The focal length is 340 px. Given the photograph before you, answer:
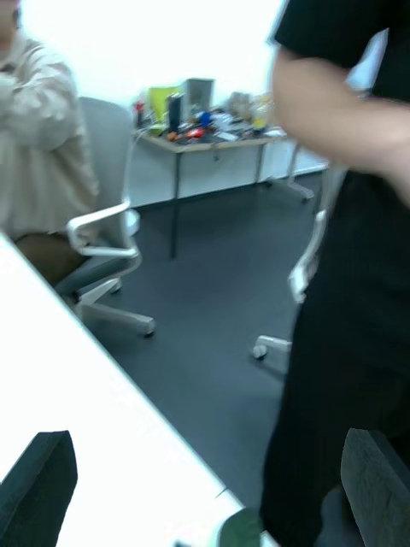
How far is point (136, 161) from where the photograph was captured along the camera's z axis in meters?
2.576

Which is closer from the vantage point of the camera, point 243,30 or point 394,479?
point 394,479

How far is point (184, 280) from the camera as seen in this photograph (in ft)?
6.672

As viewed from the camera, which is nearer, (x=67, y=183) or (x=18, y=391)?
(x=18, y=391)

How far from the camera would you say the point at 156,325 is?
170.1 cm

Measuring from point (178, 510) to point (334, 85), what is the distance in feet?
1.555

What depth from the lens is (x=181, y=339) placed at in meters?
1.628

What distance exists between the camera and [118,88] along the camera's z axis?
224.5cm

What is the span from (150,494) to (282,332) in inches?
55.89

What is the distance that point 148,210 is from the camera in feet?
9.301

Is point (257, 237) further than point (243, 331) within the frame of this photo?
Yes

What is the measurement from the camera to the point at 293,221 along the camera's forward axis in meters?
2.869

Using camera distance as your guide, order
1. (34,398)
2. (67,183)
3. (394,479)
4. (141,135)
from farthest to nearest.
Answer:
(141,135)
(67,183)
(34,398)
(394,479)

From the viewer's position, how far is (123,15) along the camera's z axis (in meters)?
2.050

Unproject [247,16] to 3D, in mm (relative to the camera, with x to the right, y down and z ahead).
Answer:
(352, -1948, 2505)

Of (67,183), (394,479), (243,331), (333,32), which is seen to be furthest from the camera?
(243,331)

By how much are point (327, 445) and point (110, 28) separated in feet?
8.075

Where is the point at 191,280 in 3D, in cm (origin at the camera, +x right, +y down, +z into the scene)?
(-5.4, 3.7, 203.8)

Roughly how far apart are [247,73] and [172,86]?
0.785 metres

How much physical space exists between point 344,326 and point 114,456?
335 millimetres

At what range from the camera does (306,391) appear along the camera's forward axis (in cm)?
52.9

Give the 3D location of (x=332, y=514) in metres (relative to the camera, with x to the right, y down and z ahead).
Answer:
(0.417, 0.756, 1.048)

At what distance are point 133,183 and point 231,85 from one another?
1.129 meters
